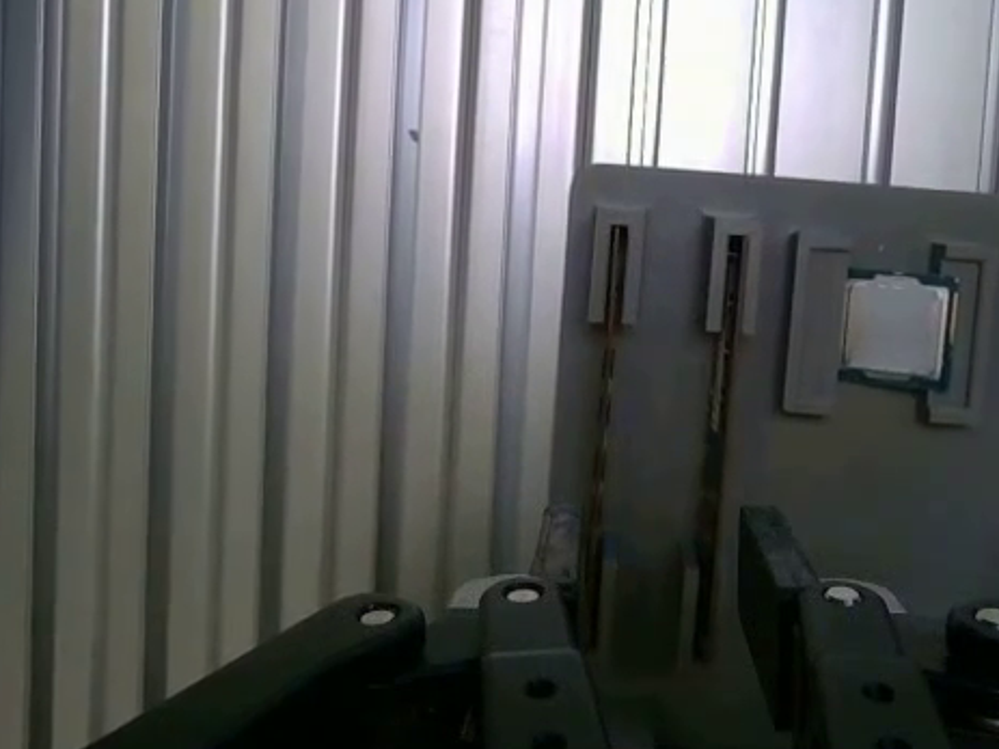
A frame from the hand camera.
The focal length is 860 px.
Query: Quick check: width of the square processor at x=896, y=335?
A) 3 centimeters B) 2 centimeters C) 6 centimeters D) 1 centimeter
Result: A)
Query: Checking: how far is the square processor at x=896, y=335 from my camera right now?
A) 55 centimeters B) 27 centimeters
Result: B)
